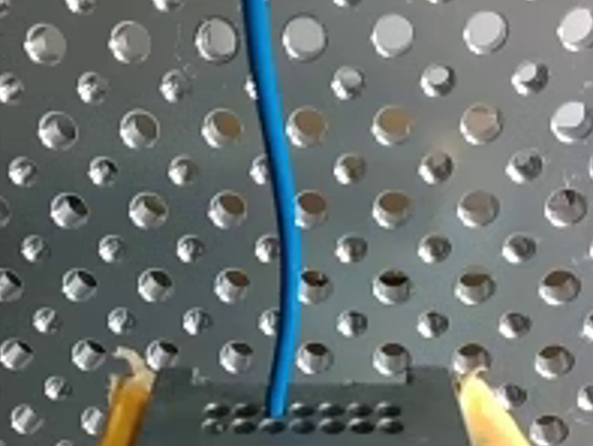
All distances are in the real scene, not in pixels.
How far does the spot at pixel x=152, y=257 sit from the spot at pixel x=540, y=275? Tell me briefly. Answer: About 9.6 cm apart.
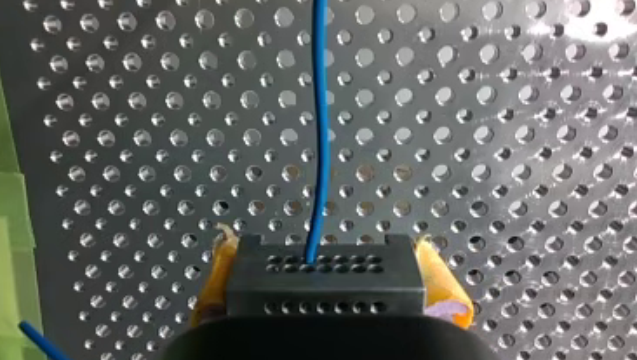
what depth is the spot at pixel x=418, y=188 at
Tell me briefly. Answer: Around 28.5 cm.
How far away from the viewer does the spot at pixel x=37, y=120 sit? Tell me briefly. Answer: Around 28.6 cm.
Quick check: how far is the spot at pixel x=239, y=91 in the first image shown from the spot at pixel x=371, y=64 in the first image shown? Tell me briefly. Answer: About 3.1 cm apart.
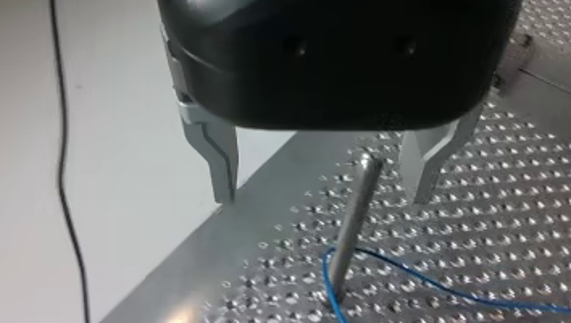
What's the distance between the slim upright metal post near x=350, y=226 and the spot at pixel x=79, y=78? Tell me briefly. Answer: Looks like 34.6 cm.
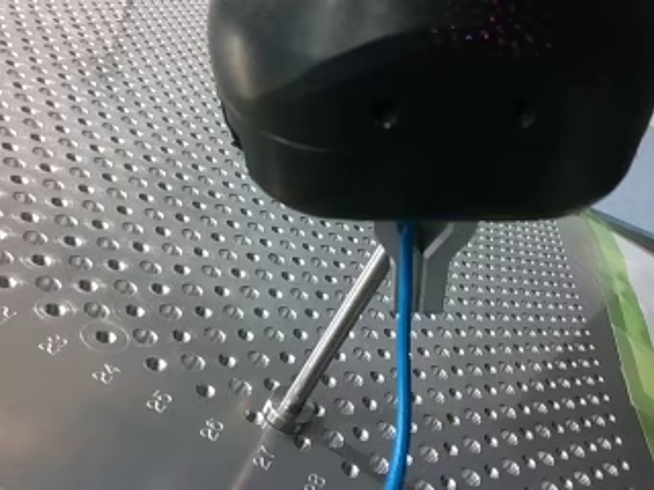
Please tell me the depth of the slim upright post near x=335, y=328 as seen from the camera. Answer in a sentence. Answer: Its depth is about 21.3 cm.
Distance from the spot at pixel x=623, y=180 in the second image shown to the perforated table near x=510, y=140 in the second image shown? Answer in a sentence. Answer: My estimate is 6.2 cm.
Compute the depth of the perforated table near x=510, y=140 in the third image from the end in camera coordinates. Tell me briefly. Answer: Maybe 26.8 cm.
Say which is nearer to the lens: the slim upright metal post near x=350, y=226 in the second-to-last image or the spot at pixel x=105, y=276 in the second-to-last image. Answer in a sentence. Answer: It's the slim upright metal post near x=350, y=226 in the second-to-last image.
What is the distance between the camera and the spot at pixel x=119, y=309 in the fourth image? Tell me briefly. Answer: About 24.3 cm.
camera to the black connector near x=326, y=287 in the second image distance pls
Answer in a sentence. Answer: The depth is 10.6 cm.
